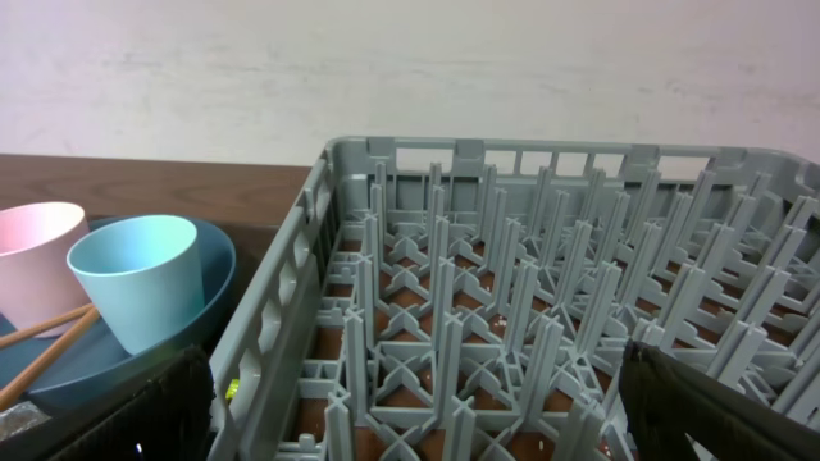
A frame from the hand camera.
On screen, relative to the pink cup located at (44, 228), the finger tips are lower.
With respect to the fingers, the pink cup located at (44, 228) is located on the left.
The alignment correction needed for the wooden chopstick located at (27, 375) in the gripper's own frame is 22 centimetres left and 10 centimetres down.
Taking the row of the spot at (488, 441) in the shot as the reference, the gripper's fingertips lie above it.
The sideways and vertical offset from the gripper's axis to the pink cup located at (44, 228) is 27 centimetres left and 6 centimetres down.
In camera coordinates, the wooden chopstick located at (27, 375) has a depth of 23 centimetres.
